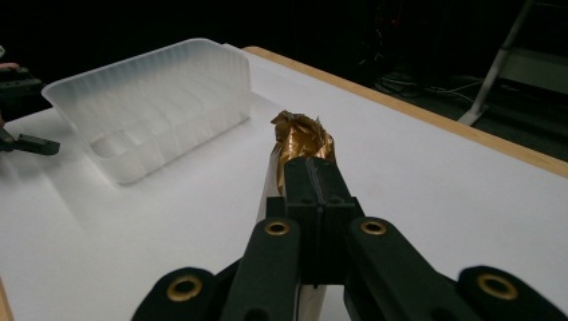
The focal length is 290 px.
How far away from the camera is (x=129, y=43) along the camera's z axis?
108.7 centimetres

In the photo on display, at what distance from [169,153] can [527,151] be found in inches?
19.67

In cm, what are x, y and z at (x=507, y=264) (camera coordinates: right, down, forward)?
(21.2, 9.9, 27.4)

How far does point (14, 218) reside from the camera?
31.5 centimetres

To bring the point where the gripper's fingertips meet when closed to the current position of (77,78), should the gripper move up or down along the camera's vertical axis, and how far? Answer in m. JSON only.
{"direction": "up", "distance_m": 0.112}

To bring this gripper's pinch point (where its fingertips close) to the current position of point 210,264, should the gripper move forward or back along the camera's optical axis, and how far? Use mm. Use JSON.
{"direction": "forward", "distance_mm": 164}

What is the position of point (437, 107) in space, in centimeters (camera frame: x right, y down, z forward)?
(89.8, -30.7, 169.2)

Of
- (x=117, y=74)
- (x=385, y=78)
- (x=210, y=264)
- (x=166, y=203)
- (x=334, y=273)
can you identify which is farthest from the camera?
(x=385, y=78)

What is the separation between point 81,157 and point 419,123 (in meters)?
0.489

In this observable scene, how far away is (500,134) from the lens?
1516mm

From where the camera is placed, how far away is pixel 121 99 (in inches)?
16.52

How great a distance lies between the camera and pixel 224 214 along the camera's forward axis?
1.048 ft

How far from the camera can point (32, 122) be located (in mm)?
451

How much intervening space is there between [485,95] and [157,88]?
1687 mm

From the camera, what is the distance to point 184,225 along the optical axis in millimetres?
308

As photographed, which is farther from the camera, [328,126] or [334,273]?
[328,126]

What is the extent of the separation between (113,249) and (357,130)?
1.118 feet

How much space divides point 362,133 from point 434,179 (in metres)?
0.118

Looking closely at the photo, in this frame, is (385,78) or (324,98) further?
(385,78)

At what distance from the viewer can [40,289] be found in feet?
0.841

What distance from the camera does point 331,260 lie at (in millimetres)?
82

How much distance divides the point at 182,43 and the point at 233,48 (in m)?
0.215

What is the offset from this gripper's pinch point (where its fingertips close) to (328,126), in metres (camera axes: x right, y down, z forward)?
(0.060, -0.058, 0.328)

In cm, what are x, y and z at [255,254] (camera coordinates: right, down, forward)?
(-0.6, 2.0, 6.2)

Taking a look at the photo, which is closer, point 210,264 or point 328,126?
point 210,264

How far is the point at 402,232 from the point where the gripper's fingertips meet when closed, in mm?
232

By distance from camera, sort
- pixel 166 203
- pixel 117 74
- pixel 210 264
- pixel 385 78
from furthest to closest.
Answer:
pixel 385 78
pixel 117 74
pixel 166 203
pixel 210 264
